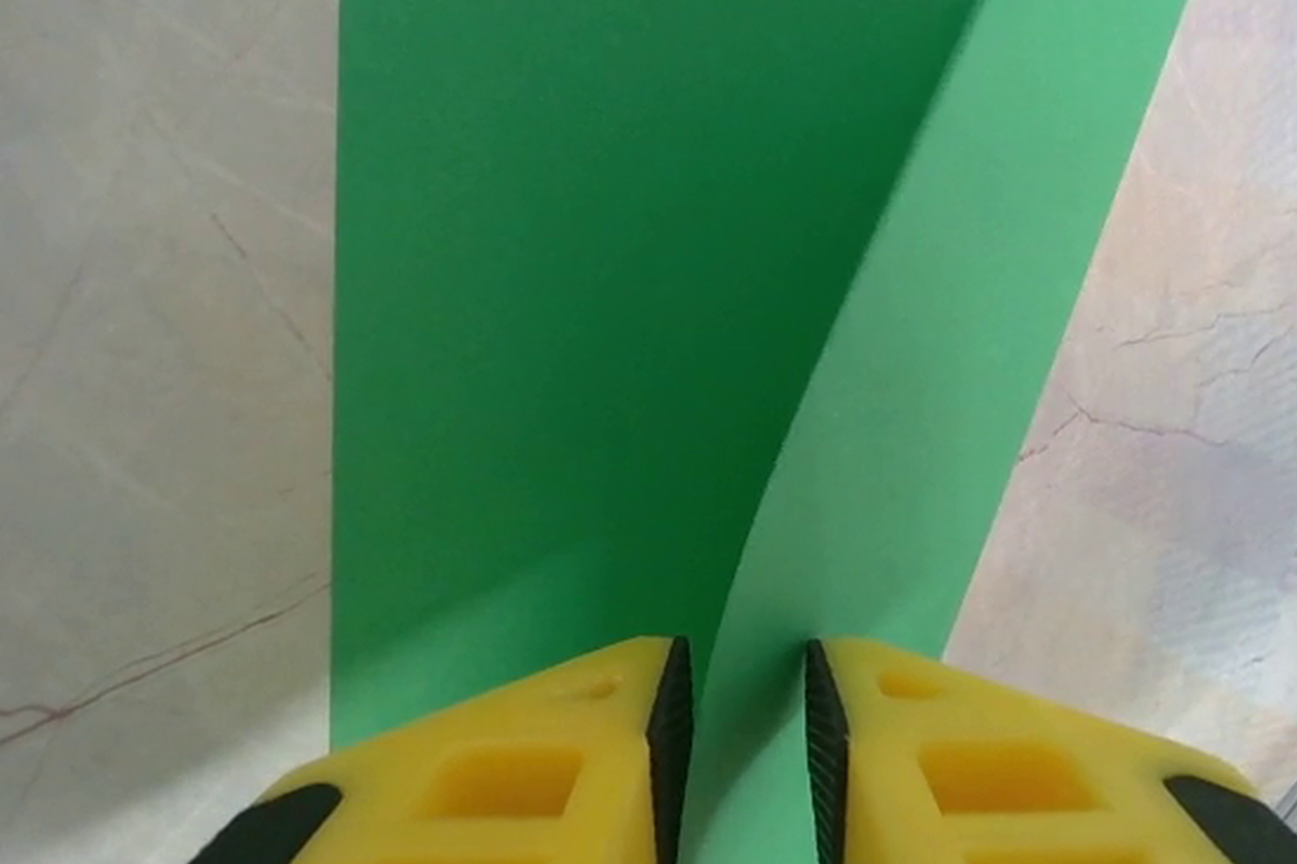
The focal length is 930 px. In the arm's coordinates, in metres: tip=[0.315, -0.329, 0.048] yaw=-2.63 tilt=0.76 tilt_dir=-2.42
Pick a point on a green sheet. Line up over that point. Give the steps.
Green sheet: pixel (641, 62)
Where the gripper would land: (735, 676)
Error right in the image ≈ 0.009 m, ignoring height (the point only appears left of the landing spot because of the viewpoint)
Error up in the image ≈ 0.059 m
Image right, in the arm's axes = (cos(yaw), sin(yaw)) = (cos(-2.63), sin(-2.63)) = (-0.872, -0.490)
Image up, in the arm's axes = (-sin(yaw), cos(yaw)) = (0.490, -0.872)
Move = error right × image right + error up × image up = 0.009 × (-0.872, -0.490) + 0.059 × (0.490, -0.872) = (0.021, -0.056) m
Target = tip + move = (0.315, -0.329) + (0.021, -0.056) = (0.336, -0.385) m
Length of the move = √(0.021² + (-0.056)²) = 0.060 m
Lined up to begin with (within 0.02 m)? 0.060 ≥ 0.02, so no
